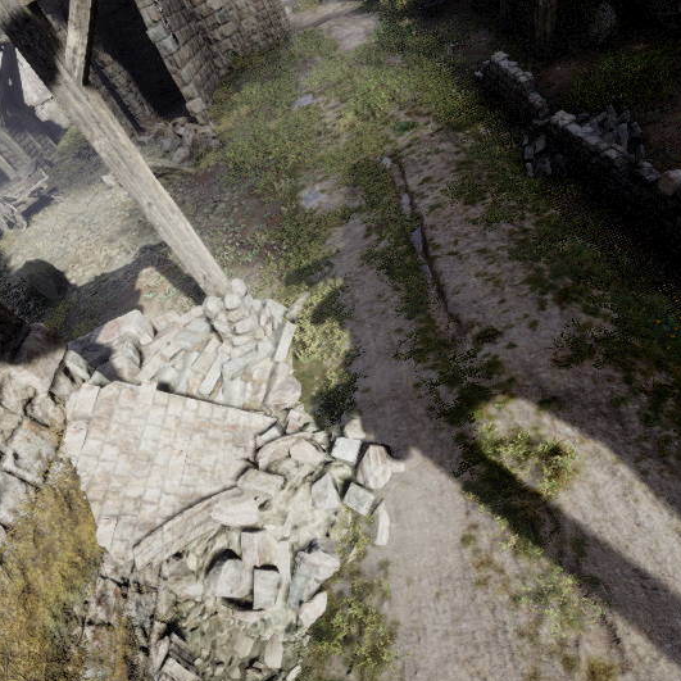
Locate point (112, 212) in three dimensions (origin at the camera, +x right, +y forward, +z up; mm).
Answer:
(-7165, 13679, 4022)

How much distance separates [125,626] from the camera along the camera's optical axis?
396 cm

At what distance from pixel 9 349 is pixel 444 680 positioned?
491 centimetres

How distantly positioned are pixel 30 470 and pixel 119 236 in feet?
32.5

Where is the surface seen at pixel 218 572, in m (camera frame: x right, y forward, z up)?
(-1.26, 4.28, -2.44)

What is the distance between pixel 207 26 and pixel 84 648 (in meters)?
21.0

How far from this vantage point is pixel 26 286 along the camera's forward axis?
12.1 meters

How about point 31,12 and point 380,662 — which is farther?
point 31,12

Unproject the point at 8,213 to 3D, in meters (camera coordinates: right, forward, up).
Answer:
(-12.51, 16.64, 4.76)

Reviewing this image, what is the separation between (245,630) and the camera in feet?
13.8

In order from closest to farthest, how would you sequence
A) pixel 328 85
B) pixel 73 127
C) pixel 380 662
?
pixel 380 662 < pixel 328 85 < pixel 73 127

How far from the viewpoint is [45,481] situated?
12.8ft

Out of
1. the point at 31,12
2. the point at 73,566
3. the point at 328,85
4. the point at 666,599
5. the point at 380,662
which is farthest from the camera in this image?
the point at 328,85

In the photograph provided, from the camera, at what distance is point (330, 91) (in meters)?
12.7

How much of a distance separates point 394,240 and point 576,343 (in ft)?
11.8

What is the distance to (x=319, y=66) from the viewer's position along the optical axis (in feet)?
44.1

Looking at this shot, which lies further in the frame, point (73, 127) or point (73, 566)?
point (73, 127)

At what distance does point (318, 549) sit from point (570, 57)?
1119cm

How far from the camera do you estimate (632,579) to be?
10.3 feet

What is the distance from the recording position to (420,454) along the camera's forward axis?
452 cm

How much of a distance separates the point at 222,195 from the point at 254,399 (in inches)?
287

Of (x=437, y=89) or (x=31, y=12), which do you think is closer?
(x=31, y=12)

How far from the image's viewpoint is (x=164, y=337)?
7024 mm
